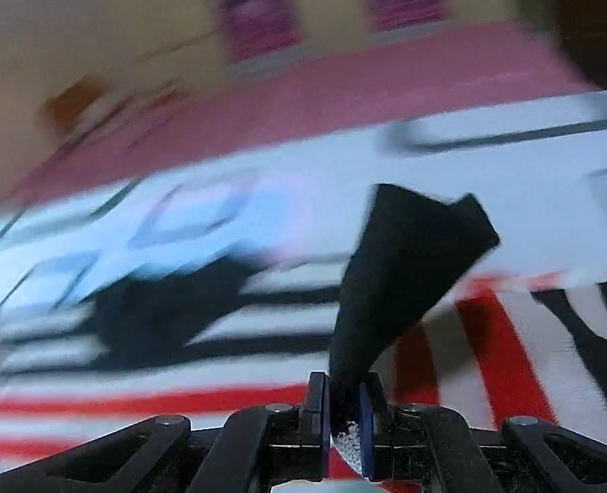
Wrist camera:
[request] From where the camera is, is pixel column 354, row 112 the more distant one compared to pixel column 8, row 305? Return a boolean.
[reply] True
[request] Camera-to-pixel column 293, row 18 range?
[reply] 233.8 cm.
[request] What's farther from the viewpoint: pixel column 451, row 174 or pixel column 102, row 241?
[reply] Pixel column 102, row 241.
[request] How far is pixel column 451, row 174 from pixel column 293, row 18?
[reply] 220.7 cm.
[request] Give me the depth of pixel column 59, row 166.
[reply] 167.5 cm.
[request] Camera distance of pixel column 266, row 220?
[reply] 44.9 cm.
